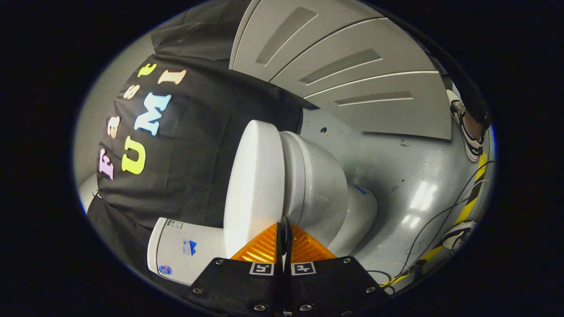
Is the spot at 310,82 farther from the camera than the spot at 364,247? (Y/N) N
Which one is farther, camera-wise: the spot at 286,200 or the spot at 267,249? the spot at 286,200
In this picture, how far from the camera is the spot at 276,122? roughly 1009 mm
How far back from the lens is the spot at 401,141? roughly 325 mm
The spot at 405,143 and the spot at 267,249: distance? roughly 450 mm
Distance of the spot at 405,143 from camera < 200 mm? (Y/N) N
